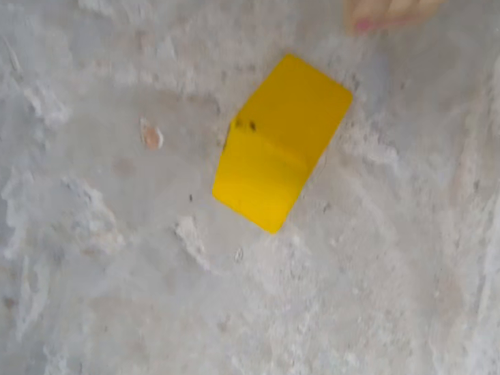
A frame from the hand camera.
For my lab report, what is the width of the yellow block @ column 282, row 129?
approximately 29 mm

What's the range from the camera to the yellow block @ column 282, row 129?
approximately 149 mm

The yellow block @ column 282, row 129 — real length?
approximately 57 mm

